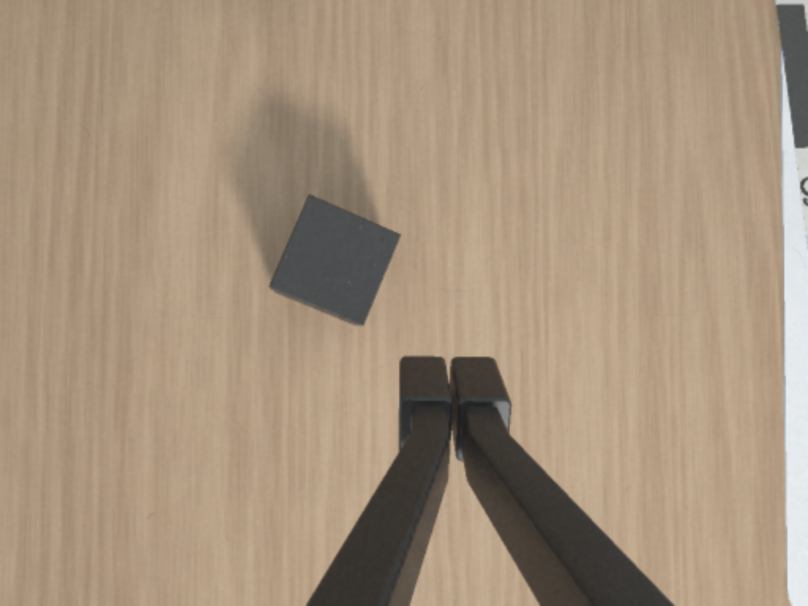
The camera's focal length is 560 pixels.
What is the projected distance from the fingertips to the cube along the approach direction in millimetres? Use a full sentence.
Only counting the approach direction, the cube is forward of the fingertip plane by 69 mm.
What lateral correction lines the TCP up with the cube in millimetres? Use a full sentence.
Measured sideways from the fingers, the position of the cube is 31 mm to the left.
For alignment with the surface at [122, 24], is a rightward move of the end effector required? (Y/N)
N
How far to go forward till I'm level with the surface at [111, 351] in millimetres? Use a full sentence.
Projected onto the approach axis, the distance from the fingertips to the surface at [111, 351] comes to 77 mm.
